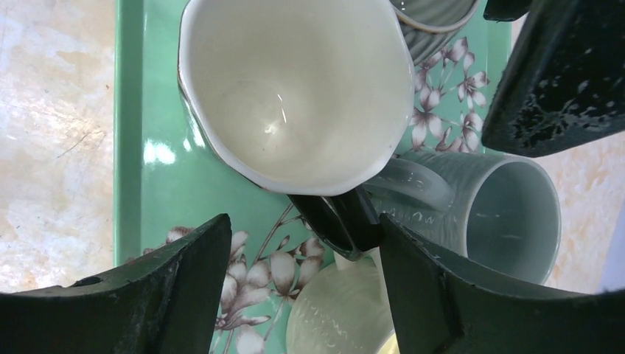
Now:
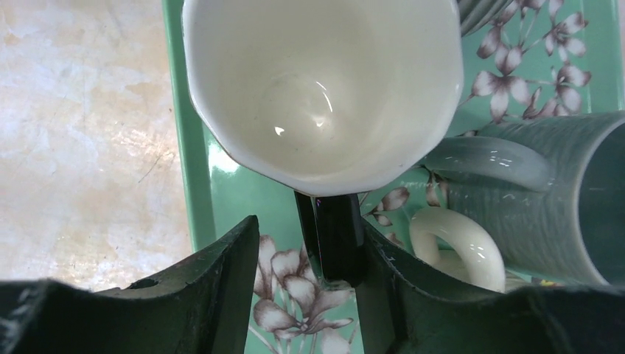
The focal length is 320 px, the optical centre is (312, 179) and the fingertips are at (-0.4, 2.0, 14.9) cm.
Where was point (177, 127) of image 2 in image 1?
[114, 107]
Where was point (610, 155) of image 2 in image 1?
[493, 188]
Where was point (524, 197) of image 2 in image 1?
[429, 215]
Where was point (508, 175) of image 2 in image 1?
[419, 195]
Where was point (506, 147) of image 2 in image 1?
[421, 171]
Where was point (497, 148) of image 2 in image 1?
[413, 171]
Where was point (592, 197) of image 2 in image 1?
[477, 221]
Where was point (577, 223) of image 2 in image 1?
[465, 240]
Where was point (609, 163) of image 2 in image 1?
[492, 196]
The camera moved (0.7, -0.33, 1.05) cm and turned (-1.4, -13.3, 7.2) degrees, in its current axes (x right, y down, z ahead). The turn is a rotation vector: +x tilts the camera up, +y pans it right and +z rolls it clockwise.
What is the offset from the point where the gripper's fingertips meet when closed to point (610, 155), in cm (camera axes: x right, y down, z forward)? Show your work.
In image 1: (493, 188)
Lens distortion: small
With the camera's turn undone = (493, 188) rotated by (1.4, 13.3, -7.2) degrees = (607, 149)
Shift in y = 149 − 155 = -6 px, too small to triangulate
Estimated depth ≈ 18.9 cm
Right of the camera ≈ 17.9 cm
Down from the camera ≈ -1.4 cm
From the fingertips = (right, down, depth) − fingertips = (17.9, -1.4, 18.9) − (-0.4, 2.0, 14.9) = (18.3, -3.4, 4.0) cm
Between the fingers? no
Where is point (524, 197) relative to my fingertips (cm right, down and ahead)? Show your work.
In image 1: (429, 215)
Lens distortion: small
With the camera's turn undone = (429, 215) rotated by (1.4, 13.3, -7.2) degrees = (526, 189)
Shift in y = 189 − 197 = -8 px, too small to triangulate
Estimated depth ≈ 15.7 cm
Right of the camera = (x − centre x) × depth ÷ focal length = (524 − 312) × 15.7 ÷ 320 = 10.4 cm
Down from the camera = (y − centre y) × depth ÷ focal length = (197 − 179) × 15.7 ÷ 320 = 0.9 cm
From the fingertips = (right, down, depth) − fingertips = (10.4, 0.9, 15.7) − (-0.4, 2.0, 14.9) = (10.8, -1.1, 0.8) cm
Between the fingers? no
